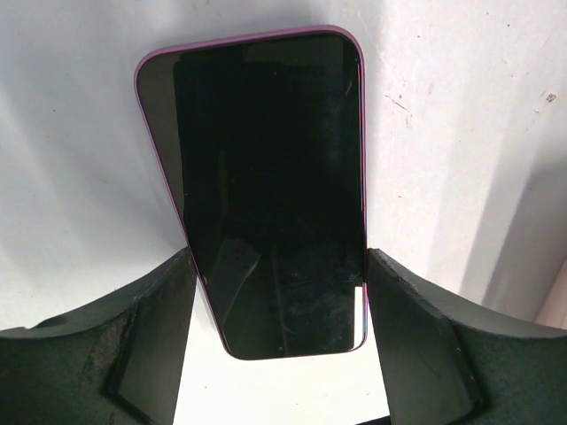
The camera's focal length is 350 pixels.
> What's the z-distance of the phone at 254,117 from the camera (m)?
About 0.112 meters
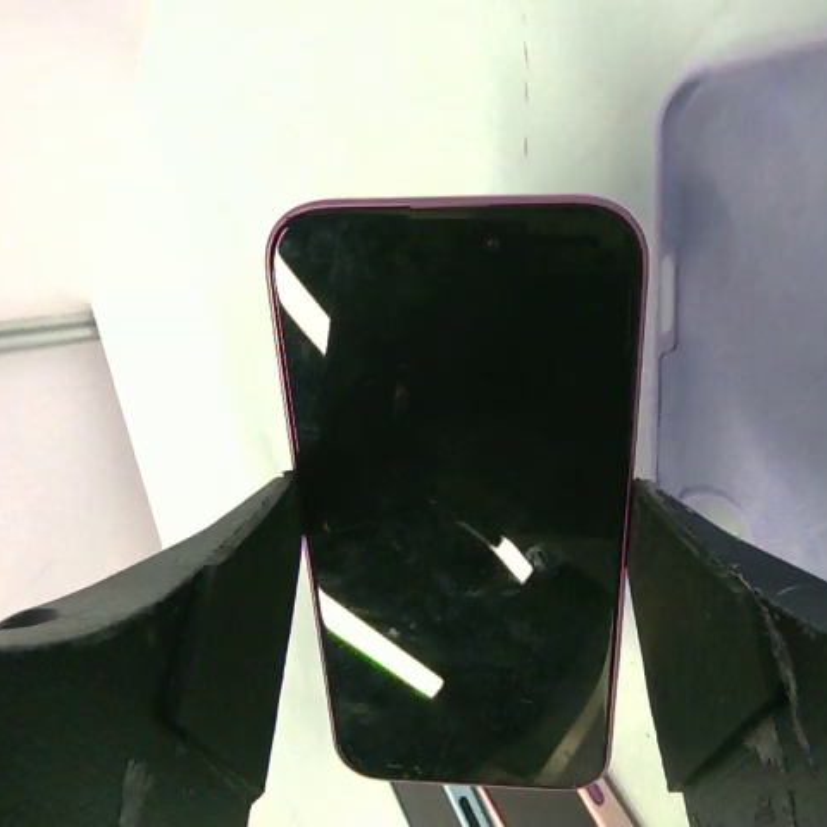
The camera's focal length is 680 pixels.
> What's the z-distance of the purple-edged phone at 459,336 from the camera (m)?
About 0.126 meters
